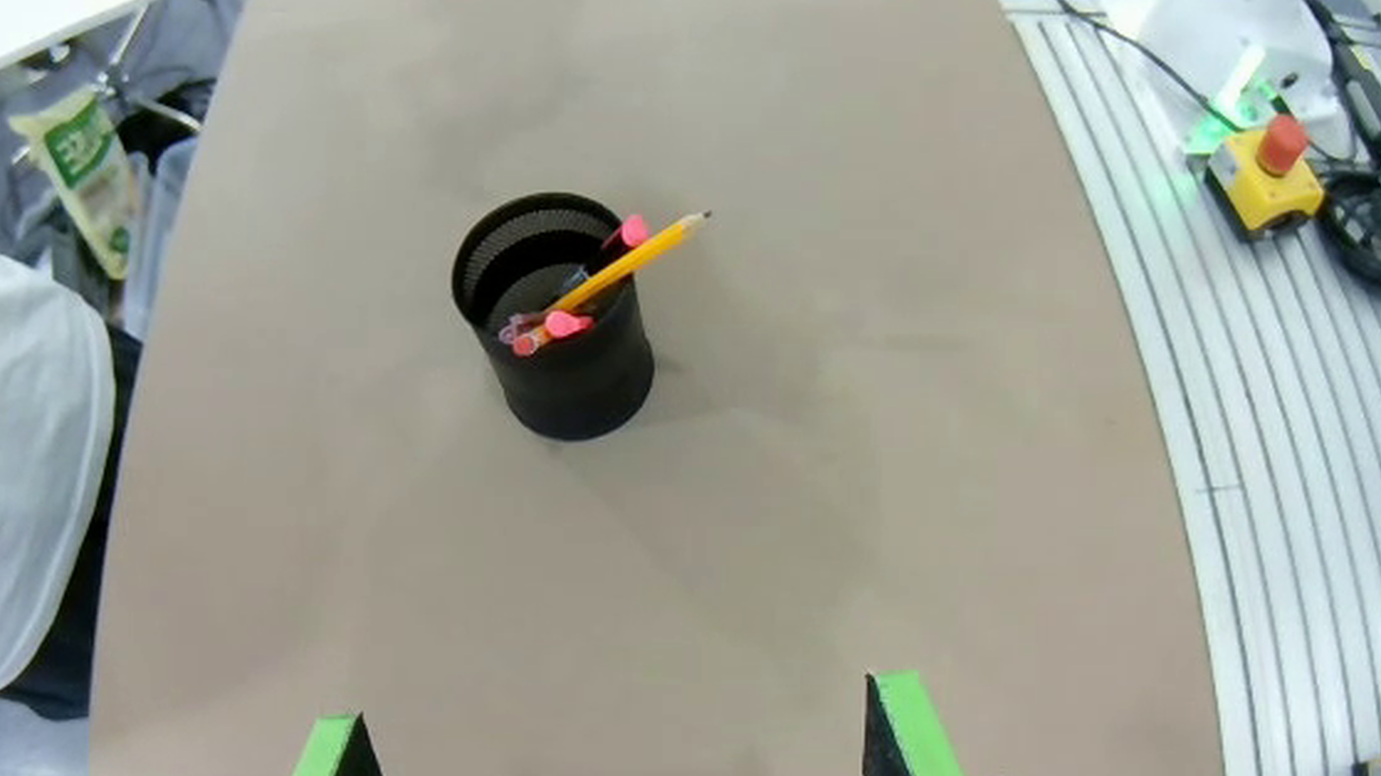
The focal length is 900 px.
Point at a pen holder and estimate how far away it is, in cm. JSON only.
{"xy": [579, 386], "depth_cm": 41.5}
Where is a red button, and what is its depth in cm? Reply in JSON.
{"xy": [1280, 149], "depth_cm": 51.9}
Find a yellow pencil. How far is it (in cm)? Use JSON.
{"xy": [611, 275], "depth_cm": 36.0}
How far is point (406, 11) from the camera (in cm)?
61.7
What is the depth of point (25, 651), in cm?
59.6
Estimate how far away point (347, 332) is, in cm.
51.0
